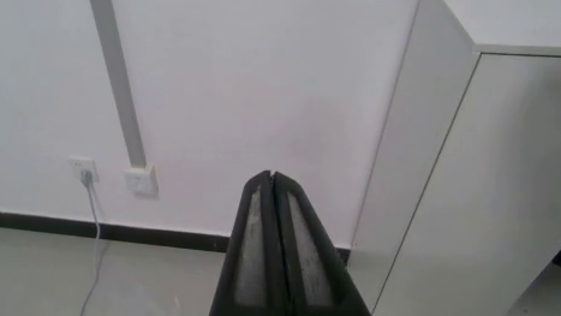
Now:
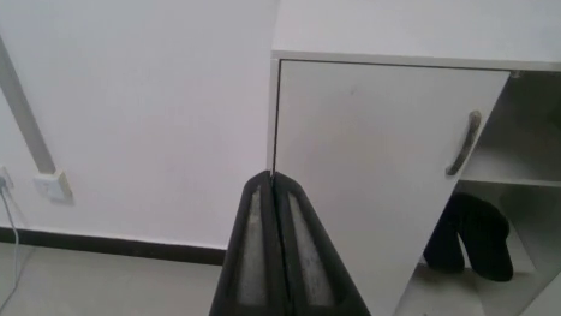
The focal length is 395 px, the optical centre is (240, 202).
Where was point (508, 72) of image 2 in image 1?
out of view
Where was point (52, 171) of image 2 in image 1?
[143, 165]
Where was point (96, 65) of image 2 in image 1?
[211, 59]
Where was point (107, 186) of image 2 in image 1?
[197, 181]
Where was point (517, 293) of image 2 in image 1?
out of view
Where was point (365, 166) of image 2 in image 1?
[533, 160]
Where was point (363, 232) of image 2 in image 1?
[506, 227]
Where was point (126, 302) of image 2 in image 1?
[209, 296]
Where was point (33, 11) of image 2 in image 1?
[156, 4]
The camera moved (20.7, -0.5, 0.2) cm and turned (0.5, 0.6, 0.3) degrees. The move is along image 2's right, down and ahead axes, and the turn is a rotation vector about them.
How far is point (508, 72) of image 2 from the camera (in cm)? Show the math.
Same point in image 1: out of view, so can't triangulate
Depth ≈ 39.8 cm
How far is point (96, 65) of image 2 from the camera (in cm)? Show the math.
Same point in image 1: (211, 59)
Lens distortion: small
Without the rotation = (211, 59) rotated by (-0.5, -0.6, -0.3) degrees = (206, 63)
Shift in x = 206 - 96 = 110 px
Pixels from centre = 206 - 240 = -34 px
Depth = (focal length · move right - pixels from centre · move ahead) / shift = (395 · 20.7 - (-34) · 0.2) / 110 = (8176.5 - (-6.8)) / 110 = 8183.3 / 110 = 74.4 cm
